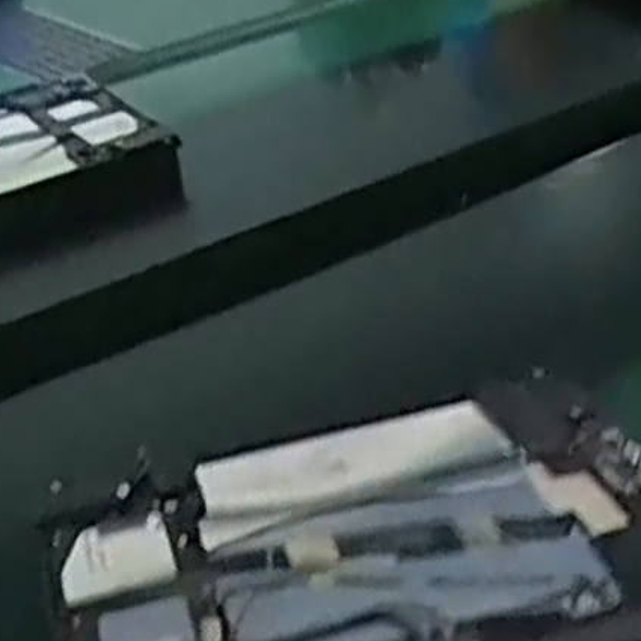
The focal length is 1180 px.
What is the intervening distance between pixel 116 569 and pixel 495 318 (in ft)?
1.059

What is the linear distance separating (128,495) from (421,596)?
0.133 m

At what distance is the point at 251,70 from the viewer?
49.30 inches

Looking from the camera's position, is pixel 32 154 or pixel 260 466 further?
pixel 32 154

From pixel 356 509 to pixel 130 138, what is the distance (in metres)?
0.383

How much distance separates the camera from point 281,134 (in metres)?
1.293

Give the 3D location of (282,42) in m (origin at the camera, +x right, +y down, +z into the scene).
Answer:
(-0.039, -0.286, 1.210)

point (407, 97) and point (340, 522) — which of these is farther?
point (407, 97)

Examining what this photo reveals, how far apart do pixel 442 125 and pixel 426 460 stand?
76.1cm

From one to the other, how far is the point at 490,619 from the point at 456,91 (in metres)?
0.825

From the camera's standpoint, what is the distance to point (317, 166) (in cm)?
130.8

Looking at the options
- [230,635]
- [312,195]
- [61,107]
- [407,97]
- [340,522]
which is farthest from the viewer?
[312,195]

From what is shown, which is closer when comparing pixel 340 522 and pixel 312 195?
pixel 340 522

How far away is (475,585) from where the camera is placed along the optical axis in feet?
1.408

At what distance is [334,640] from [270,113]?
3.091 feet

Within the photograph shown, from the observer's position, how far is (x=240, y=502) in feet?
1.580

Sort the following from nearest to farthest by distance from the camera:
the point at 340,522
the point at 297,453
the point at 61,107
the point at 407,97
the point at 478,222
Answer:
the point at 340,522, the point at 297,453, the point at 478,222, the point at 61,107, the point at 407,97

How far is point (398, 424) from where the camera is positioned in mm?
511

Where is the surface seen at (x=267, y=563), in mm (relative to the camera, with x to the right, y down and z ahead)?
(-20, 91, 444)

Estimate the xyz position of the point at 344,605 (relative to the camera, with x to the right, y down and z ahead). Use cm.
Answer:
(0.9, 10.1, 42.0)

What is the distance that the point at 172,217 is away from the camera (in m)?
0.777

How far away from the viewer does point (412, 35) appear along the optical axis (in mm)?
1118

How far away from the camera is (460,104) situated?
1167 millimetres
